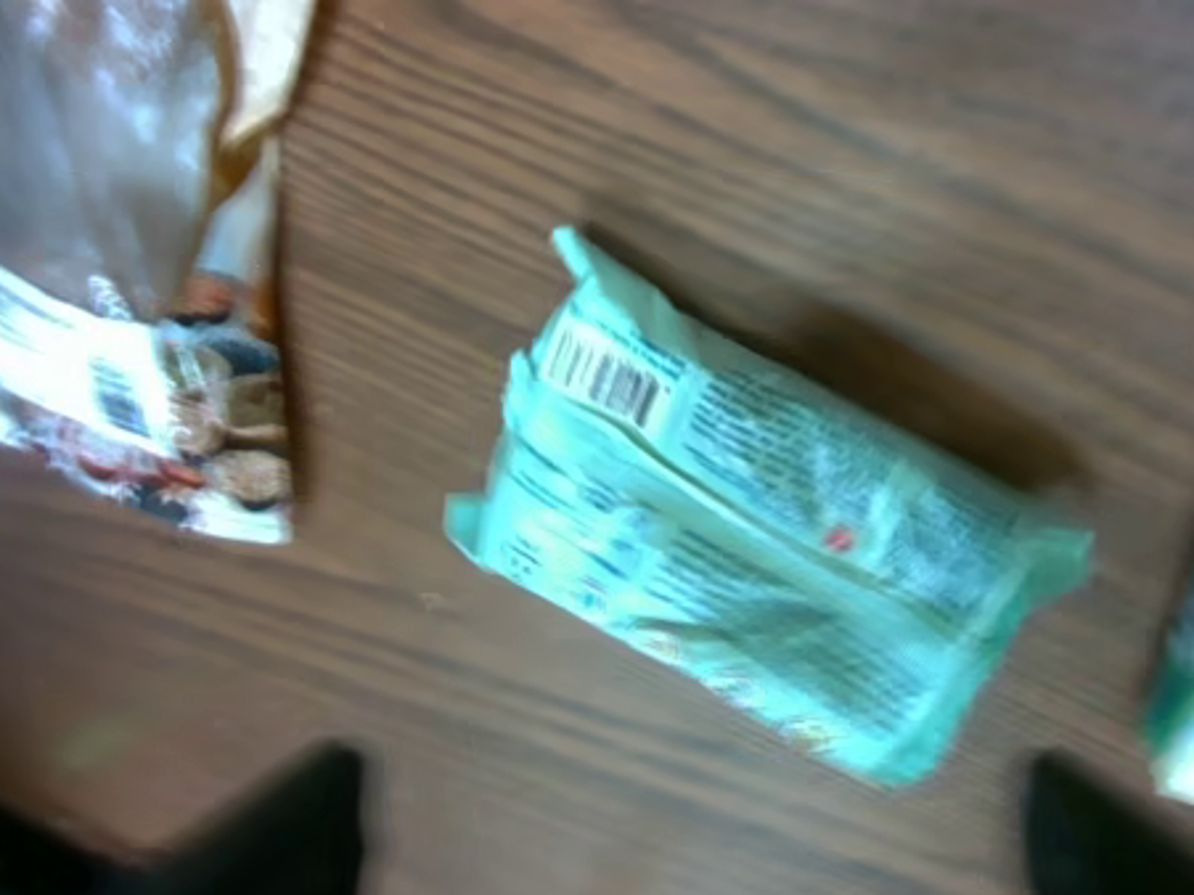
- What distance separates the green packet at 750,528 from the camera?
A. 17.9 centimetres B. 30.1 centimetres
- A. 17.9 centimetres
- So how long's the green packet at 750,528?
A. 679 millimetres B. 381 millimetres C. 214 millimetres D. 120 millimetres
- D. 120 millimetres
